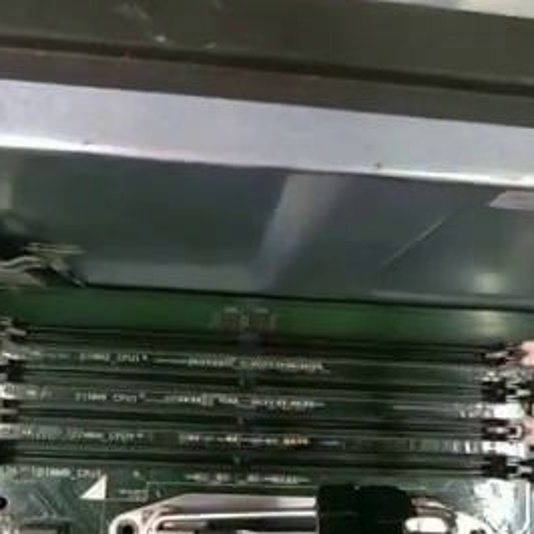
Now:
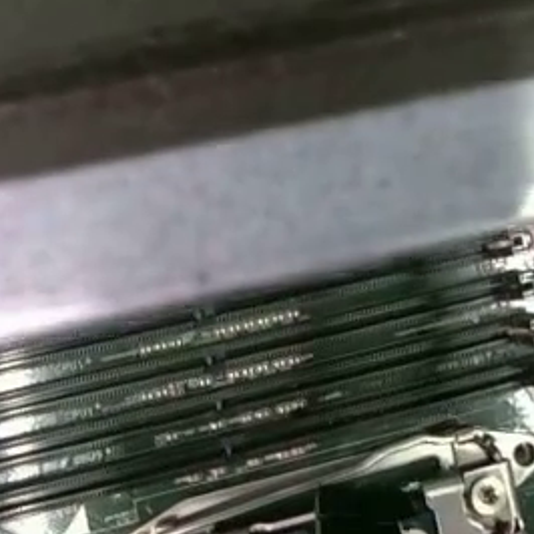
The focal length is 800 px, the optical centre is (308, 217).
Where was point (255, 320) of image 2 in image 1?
[286, 362]
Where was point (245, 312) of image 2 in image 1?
[280, 352]
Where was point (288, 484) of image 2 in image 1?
[276, 506]
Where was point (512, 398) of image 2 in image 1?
[478, 487]
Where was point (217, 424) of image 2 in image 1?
[233, 438]
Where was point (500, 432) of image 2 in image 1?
[462, 513]
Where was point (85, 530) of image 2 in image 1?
[101, 496]
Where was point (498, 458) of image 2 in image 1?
out of view
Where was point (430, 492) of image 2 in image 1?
out of view
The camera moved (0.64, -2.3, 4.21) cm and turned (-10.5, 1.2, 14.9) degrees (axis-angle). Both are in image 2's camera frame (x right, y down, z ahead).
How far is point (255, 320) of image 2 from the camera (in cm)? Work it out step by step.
In image 1: (286, 362)
Lens distortion: small
With the camera's turn undone = (286, 362) rotated by (10.5, -1.2, -14.9) degrees = (288, 218)
Parallax in y = 218 − 320 = -102 px
Pixels from centre = 218 − 217 = 1 px
Depth = (focal length × move down − pixels from centre × move ahead) / parallax = (800 × (-2.3) − 1 × 4.21) / (-102) = (-1840 − 4.21) / (-102) = -1844.21 / (-102) = 18.1 cm
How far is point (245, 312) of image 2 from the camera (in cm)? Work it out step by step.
In image 1: (280, 352)
Lens distortion: small
With the camera's turn undone = (280, 352) rotated by (10.5, -1.2, -14.9) degrees = (280, 211)
Parallax in y = 211 − 312 = -101 px
Pixels from centre = 211 − 217 = -6 px
Depth = (focal length × move down − pixels from centre × move ahead) / parallax = (800 × (-2.3) − (-6) × 4.21) / (-101) = (-1840 − (-25.26)) / (-101) = -1814.74 / (-101) = 18.0 cm
